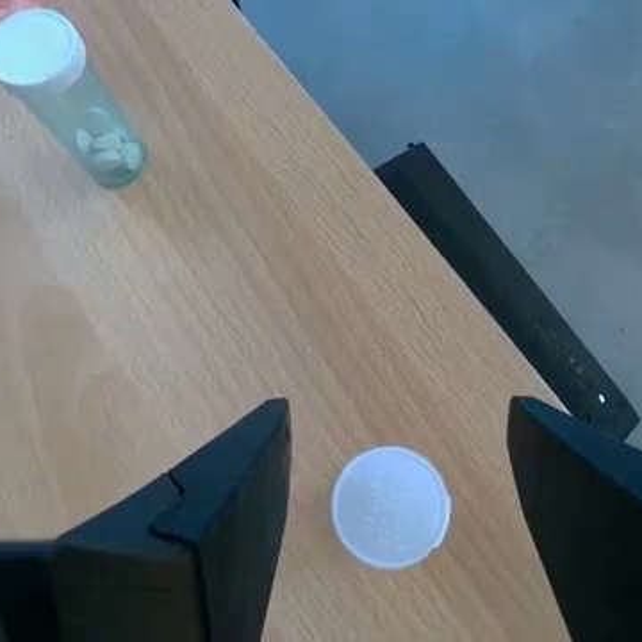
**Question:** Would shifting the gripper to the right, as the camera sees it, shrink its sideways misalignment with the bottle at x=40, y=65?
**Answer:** no

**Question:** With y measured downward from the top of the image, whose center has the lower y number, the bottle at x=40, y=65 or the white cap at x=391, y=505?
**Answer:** the bottle

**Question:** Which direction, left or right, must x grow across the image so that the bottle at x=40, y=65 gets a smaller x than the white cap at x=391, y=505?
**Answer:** right

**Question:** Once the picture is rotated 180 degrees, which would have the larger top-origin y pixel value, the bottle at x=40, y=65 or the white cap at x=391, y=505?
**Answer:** the bottle

